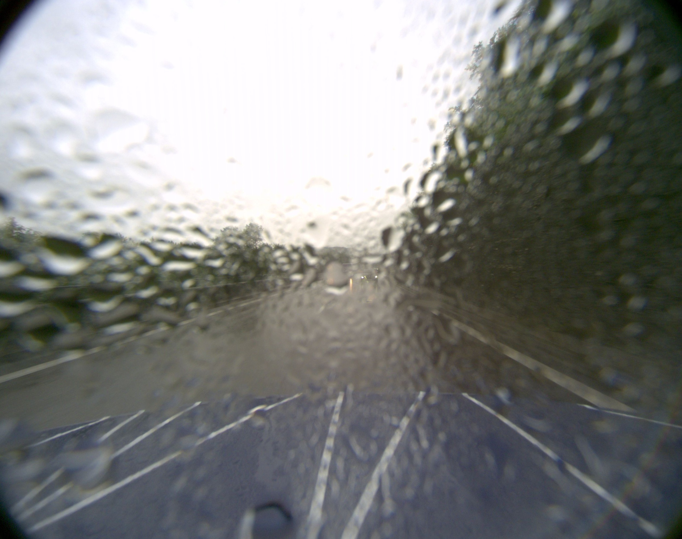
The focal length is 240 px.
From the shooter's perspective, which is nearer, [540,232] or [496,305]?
[540,232]

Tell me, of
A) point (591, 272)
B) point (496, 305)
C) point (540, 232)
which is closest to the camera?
point (591, 272)

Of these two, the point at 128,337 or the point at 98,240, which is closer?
the point at 128,337

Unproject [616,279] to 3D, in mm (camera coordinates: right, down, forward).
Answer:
(4550, 116, 3974)

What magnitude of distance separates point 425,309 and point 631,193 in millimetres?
6144

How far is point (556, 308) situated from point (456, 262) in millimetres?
5931

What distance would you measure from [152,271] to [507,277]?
63.4 ft

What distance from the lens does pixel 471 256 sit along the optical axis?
938cm

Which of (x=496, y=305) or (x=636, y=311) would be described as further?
(x=496, y=305)

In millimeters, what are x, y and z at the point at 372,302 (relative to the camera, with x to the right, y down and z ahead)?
(1423, 1429, 11251)

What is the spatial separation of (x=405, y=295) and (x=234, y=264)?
18658 mm

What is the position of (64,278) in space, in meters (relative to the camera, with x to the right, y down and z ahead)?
(-13.31, 0.32, 11.48)

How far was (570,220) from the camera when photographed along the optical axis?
519cm

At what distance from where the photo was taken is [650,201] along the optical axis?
3735 millimetres

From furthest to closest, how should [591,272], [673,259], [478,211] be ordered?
[478,211], [591,272], [673,259]

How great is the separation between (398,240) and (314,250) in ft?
132

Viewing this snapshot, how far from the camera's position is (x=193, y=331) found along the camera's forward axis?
6.88 metres

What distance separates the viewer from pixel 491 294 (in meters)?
7.43

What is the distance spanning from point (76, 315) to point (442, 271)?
13405 mm

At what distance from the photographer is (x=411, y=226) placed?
87.6ft

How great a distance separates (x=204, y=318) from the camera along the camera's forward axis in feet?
28.8

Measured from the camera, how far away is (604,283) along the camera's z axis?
13.6 feet

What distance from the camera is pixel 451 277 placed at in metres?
10.8
